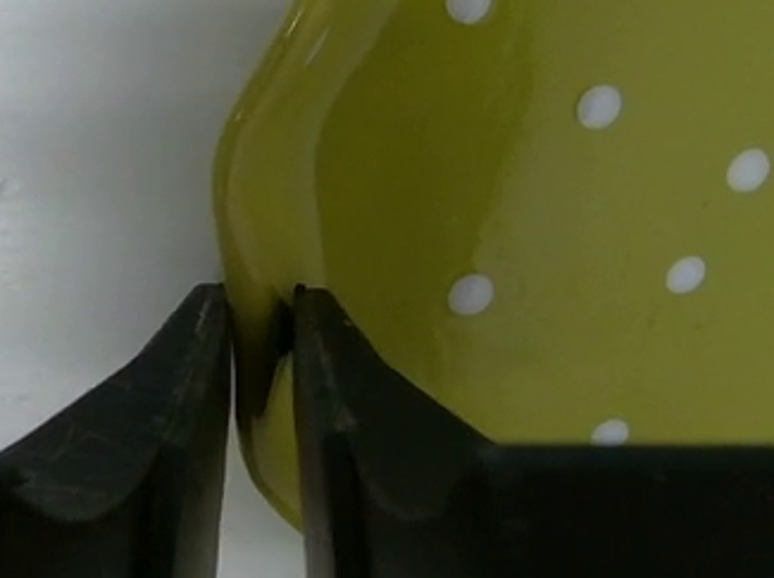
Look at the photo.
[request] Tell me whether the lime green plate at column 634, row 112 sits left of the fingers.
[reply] No
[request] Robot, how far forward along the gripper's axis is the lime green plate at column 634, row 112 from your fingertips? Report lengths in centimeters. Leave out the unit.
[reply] 2.3
